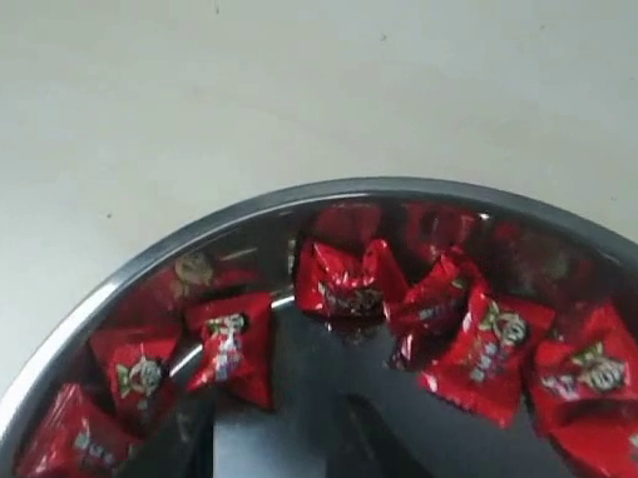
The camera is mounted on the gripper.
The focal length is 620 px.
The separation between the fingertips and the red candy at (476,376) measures 0.10 m.
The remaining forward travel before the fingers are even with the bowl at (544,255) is 0.08 m.
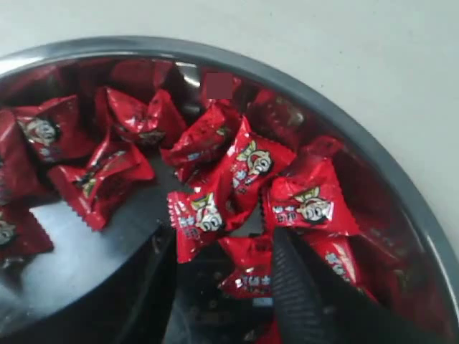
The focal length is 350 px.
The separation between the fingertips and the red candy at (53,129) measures 0.08 m.
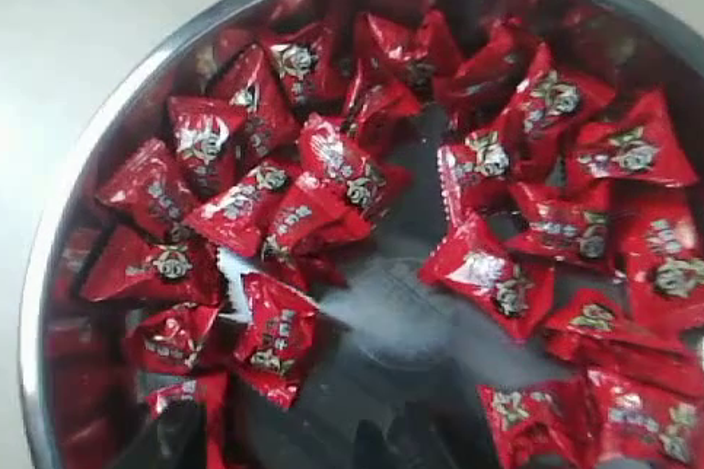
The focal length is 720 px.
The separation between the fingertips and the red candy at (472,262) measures 0.12 m.
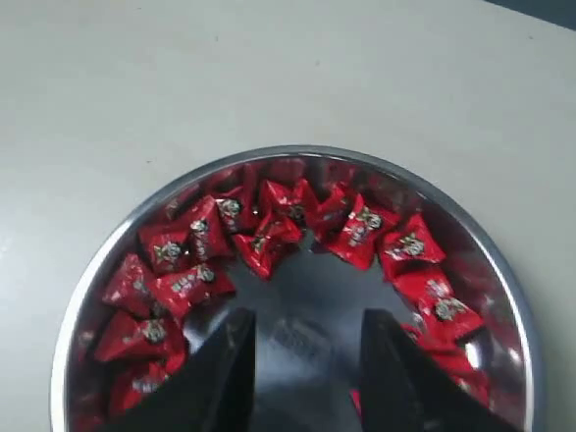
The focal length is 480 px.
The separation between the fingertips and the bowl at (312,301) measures 0.16 m.
